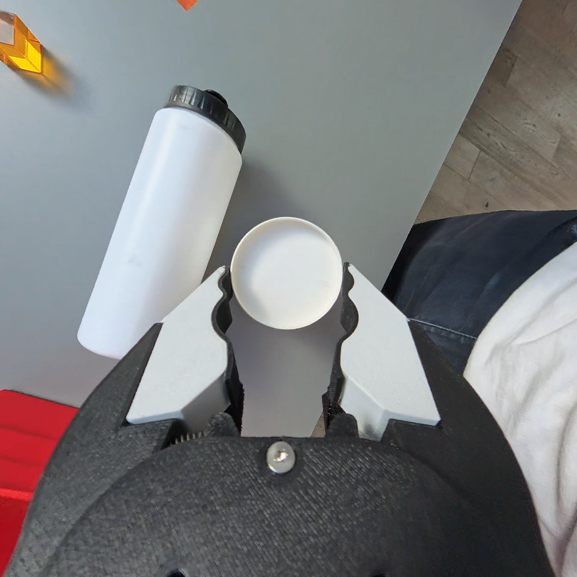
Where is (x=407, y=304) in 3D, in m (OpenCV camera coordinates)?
(0.137, 0.019, 0.279)

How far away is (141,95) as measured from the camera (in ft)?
0.74

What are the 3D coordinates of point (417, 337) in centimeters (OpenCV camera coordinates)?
(4.5, 1.7, 8.4)

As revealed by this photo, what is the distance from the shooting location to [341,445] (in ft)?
0.17

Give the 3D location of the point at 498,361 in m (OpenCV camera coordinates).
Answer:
(0.152, 0.053, 0.175)

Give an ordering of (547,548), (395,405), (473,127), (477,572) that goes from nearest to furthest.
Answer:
1. (477,572)
2. (395,405)
3. (547,548)
4. (473,127)

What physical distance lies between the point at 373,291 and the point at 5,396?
1.018ft

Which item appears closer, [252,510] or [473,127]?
[252,510]

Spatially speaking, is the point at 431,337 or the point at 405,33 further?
the point at 405,33

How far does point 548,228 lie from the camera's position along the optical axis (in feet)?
0.71

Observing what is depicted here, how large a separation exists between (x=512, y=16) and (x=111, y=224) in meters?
0.53

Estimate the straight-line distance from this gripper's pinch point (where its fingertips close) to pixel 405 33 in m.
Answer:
0.33

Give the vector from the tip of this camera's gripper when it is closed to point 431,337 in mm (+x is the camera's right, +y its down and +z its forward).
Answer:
(141, 63, 85)

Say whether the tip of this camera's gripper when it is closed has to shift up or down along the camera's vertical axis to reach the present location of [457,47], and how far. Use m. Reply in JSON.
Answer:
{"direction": "up", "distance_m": 0.275}

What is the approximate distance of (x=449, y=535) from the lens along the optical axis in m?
0.04

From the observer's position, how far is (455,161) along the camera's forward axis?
117.6 cm

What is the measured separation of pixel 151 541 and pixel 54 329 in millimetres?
266

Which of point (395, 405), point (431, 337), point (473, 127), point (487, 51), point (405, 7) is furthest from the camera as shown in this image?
point (473, 127)

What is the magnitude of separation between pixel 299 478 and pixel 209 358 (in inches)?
1.68

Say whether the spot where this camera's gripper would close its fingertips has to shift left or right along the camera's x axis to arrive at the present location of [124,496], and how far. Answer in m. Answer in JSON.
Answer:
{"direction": "left", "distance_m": 0.030}

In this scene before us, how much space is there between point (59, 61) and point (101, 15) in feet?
0.18

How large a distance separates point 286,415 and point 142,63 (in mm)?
382

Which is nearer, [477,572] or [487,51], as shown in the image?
[477,572]

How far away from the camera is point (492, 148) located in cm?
121.5

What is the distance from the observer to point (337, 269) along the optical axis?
0.14 metres

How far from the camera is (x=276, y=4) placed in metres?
0.24

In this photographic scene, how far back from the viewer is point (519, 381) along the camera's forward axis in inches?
6.34
